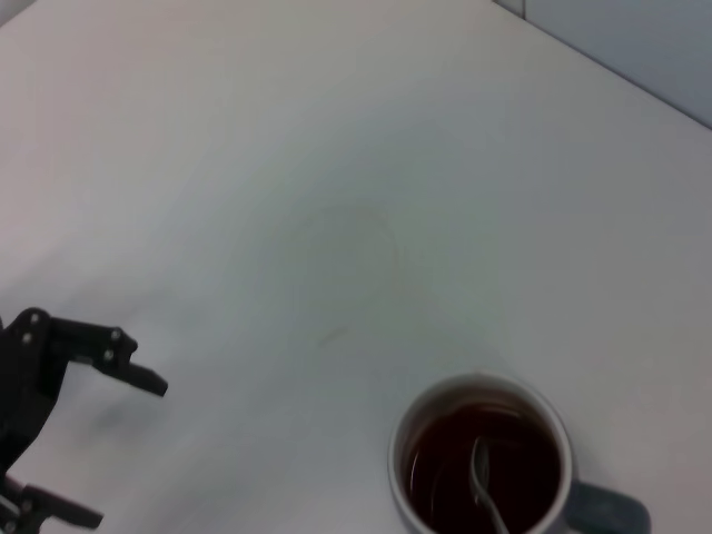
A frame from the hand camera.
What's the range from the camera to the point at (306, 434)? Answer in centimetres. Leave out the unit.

41.1

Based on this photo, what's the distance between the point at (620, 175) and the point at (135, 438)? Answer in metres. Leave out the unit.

0.358

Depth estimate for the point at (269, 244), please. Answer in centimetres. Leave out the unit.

48.0

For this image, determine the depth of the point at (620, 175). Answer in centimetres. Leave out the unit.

44.6

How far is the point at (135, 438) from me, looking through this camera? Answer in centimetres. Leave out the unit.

43.4

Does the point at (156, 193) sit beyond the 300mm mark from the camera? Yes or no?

yes

